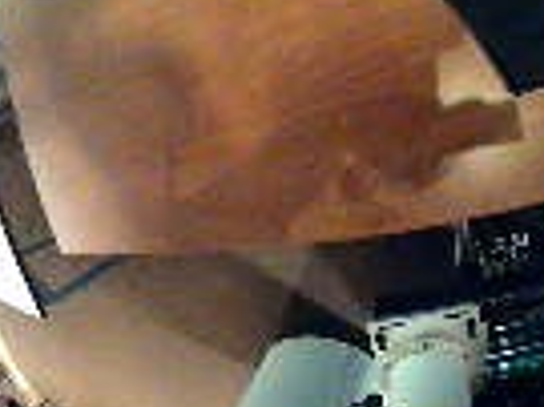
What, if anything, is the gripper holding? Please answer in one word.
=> Nothing
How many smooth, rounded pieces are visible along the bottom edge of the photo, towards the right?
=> There are two smooth, rounded pieces.
Which one is more distant from the lens: the wooden worktop @ 207,26 or point 207,292? Answer in a sentence.
=> Point 207,292 is farther.
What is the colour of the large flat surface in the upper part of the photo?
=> Orange-brown
